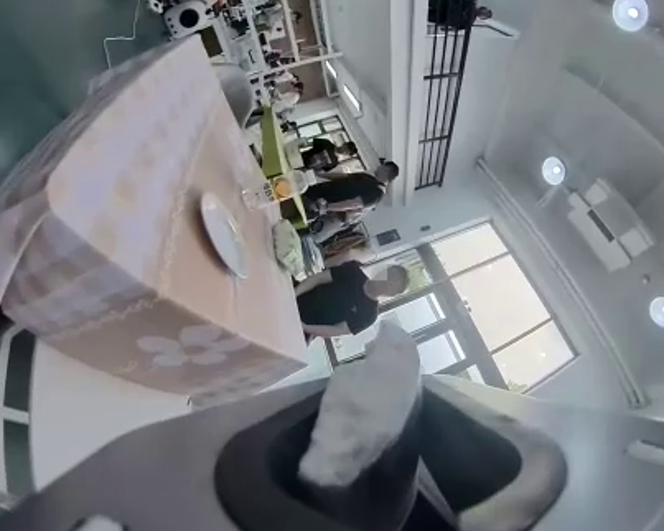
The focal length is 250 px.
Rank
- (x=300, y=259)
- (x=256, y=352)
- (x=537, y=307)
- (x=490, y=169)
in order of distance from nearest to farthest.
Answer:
(x=256, y=352)
(x=300, y=259)
(x=537, y=307)
(x=490, y=169)

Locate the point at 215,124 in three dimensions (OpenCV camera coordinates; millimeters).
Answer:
(-298, -333, 552)

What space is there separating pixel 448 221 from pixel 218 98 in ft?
16.46

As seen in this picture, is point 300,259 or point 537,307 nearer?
point 300,259

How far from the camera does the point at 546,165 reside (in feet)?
10.17

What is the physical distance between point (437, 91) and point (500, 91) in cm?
147.5

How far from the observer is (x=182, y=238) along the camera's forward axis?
1.102ft

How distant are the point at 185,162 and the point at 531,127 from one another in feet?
19.49

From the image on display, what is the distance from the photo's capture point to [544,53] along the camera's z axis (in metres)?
2.37

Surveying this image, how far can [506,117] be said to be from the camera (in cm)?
367.5

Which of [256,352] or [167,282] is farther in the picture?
[256,352]

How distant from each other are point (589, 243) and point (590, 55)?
330.7cm

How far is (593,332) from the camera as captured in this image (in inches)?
109.43

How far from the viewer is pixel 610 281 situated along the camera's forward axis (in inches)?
103.00

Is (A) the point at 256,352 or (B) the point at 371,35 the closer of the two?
(A) the point at 256,352

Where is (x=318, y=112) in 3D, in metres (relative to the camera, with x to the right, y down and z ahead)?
(-0.459, -3.724, 5.603)

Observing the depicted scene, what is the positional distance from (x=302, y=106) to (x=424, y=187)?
12.091ft

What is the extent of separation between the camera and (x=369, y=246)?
487.1cm

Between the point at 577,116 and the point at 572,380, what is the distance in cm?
480.7

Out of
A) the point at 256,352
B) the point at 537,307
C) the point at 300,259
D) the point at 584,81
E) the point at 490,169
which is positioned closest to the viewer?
the point at 256,352

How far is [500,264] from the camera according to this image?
4.32 metres

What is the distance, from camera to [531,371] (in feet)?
11.00

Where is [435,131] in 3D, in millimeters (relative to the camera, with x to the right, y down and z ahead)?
(1807, -2487, 3895)
